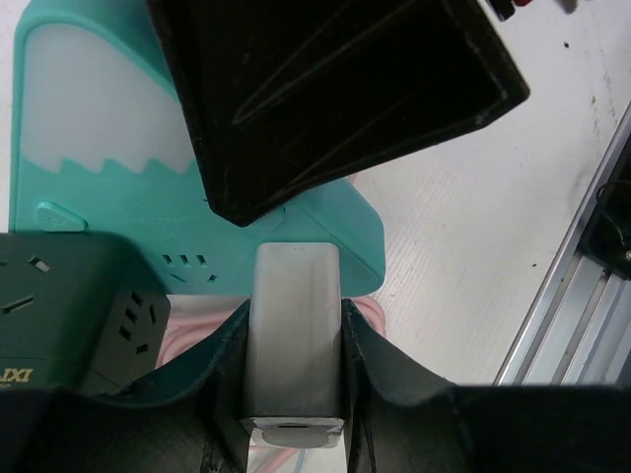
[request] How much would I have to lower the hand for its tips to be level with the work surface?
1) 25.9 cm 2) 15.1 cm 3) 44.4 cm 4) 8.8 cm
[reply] 2) 15.1 cm
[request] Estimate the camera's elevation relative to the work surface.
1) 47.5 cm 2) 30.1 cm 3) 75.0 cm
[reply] 2) 30.1 cm
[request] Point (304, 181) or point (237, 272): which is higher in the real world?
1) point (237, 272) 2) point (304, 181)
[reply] 2) point (304, 181)
